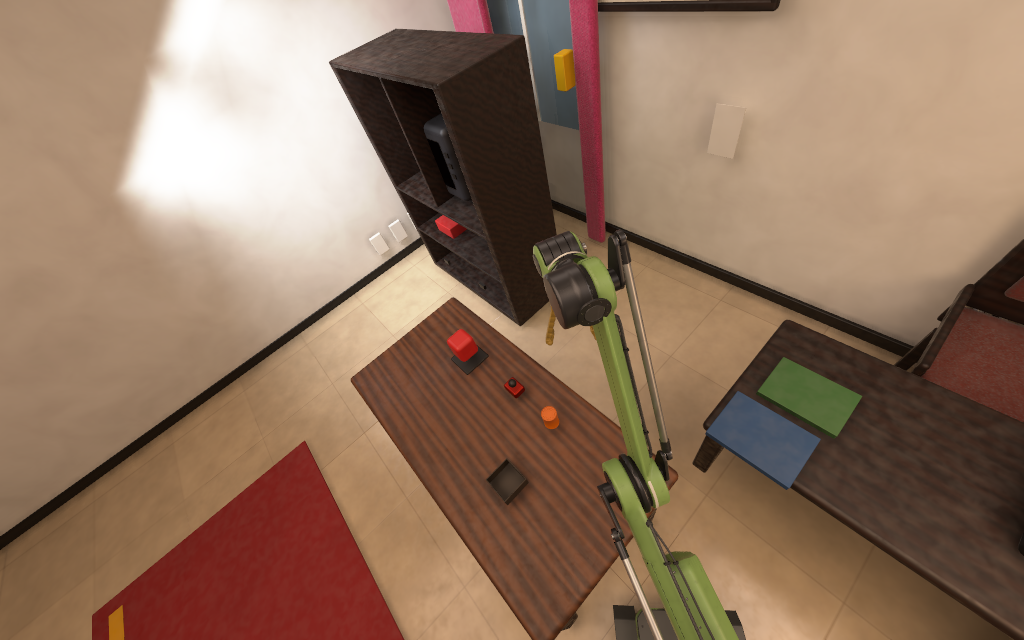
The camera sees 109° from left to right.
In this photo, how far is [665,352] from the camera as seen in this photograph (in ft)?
8.012

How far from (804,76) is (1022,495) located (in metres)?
1.711

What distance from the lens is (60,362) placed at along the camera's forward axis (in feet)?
7.836

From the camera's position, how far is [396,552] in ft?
6.753

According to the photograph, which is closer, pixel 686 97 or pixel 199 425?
pixel 686 97

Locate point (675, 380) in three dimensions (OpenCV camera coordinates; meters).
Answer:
(1.031, 0.381, 2.309)

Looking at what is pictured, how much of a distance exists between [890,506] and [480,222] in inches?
79.65

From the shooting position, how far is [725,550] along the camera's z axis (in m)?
1.743

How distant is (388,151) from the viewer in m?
2.691

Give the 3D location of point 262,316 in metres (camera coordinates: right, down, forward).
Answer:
(-2.107, -0.030, 3.092)

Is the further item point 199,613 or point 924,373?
point 199,613

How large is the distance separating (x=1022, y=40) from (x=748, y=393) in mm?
1421

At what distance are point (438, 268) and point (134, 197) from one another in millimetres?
2063

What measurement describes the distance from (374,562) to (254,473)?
3.930ft

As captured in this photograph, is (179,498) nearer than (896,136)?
No

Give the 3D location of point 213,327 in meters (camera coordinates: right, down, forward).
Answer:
(-2.352, 0.059, 2.885)

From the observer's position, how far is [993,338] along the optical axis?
1.532 meters

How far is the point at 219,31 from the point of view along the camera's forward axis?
7.047ft

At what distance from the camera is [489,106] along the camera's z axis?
68.67 inches

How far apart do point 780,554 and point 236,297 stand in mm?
3831

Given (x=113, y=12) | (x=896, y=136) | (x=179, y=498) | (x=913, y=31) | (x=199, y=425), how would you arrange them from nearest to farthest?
(x=913, y=31), (x=896, y=136), (x=113, y=12), (x=179, y=498), (x=199, y=425)

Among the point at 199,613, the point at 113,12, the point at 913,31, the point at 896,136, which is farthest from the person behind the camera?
the point at 199,613

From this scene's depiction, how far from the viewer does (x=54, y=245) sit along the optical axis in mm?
2125
